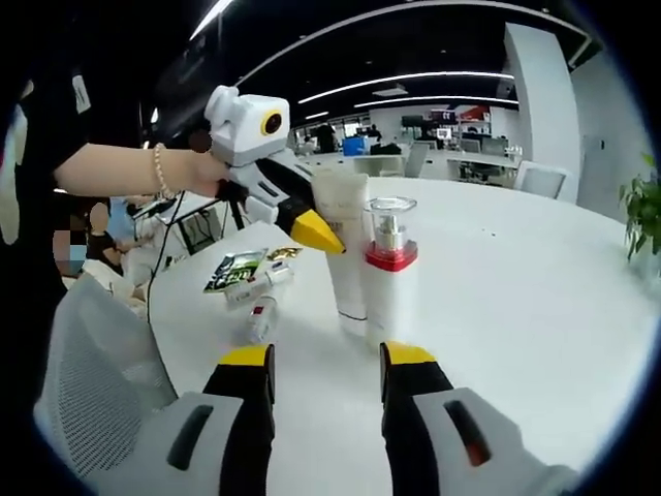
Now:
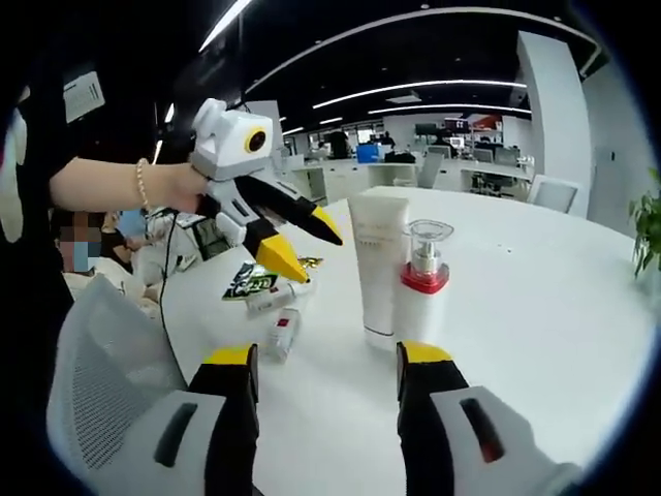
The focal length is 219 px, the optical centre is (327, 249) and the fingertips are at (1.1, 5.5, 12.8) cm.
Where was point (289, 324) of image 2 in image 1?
[264, 312]
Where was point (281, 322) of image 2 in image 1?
[256, 310]
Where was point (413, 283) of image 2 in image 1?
[378, 261]
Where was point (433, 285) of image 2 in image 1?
[398, 262]
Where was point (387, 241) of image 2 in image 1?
[351, 219]
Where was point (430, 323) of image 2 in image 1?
[397, 302]
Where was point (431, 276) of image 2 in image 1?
[395, 252]
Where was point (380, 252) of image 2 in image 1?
[345, 232]
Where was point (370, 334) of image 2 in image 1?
[344, 319]
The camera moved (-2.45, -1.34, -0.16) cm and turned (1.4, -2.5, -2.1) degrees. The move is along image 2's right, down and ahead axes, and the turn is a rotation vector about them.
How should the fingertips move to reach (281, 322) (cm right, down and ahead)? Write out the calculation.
Same point in image 1: (256, 310)
Lens distortion: too large to triangulate
Depth by eye ≈ 28.6 cm
Right of the camera ≈ -6.3 cm
Down from the camera ≈ 10.2 cm
Offset = (right, down, depth) - fingertips = (-6.3, 10.2, 28.6) - (1.1, 5.5, 12.8) = (-7.4, 4.7, 15.8) cm
Is that point where the fingertips would close? no
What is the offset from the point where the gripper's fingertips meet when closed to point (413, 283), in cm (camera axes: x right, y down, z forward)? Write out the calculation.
Same point in image 1: (378, 261)
Lens distortion: too large to triangulate
Depth by eye ≈ 16.9 cm
Right of the camera ≈ 7.1 cm
Down from the camera ≈ 2.9 cm
Offset = (right, down, depth) - fingertips = (7.1, 2.9, 16.9) - (1.1, 5.5, 12.8) = (6.0, -2.6, 4.1) cm
Is that point where the fingertips would close? no
